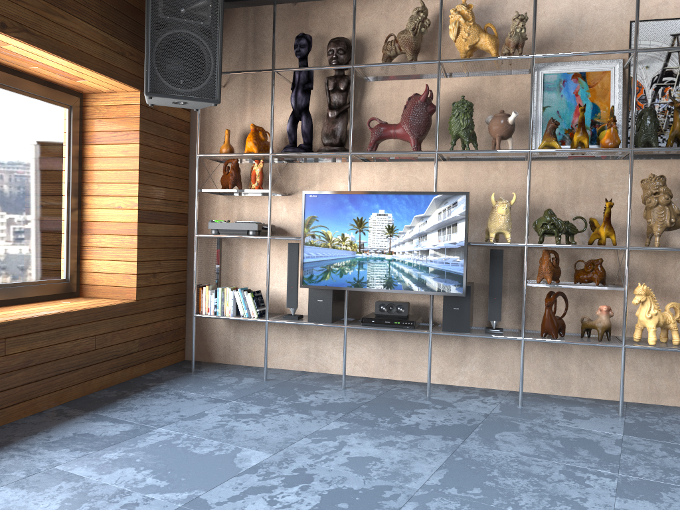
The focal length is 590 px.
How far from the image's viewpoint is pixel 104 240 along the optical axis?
160 inches

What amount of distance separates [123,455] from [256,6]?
10.9 feet

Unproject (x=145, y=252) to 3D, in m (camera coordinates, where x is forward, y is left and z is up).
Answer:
(4.10, 1.36, 0.01)

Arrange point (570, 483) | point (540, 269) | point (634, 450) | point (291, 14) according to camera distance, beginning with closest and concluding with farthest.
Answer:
point (570, 483), point (634, 450), point (540, 269), point (291, 14)

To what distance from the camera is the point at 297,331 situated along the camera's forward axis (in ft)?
14.4

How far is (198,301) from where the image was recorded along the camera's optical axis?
169 inches

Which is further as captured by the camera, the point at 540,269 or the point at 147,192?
the point at 147,192

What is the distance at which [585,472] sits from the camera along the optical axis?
2.58m

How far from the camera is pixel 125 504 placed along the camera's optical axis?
2154 millimetres

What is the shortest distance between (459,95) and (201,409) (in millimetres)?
2637

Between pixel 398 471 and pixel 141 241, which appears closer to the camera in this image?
pixel 398 471

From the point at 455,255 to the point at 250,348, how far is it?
5.96 feet

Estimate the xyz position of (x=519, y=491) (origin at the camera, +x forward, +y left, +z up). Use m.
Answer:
(2.37, -0.72, -0.95)

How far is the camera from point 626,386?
378 centimetres

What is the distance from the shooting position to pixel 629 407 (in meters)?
3.65

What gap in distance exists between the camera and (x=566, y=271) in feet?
12.7

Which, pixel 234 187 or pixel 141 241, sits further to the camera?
pixel 234 187

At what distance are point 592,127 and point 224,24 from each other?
109 inches

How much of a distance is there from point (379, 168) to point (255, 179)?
89 cm

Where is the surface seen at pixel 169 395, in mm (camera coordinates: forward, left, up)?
(3623, 1048, -872)

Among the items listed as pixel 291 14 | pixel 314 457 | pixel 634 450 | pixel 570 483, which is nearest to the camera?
pixel 570 483

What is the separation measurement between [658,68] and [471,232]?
1.52m

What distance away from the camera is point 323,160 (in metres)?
4.30
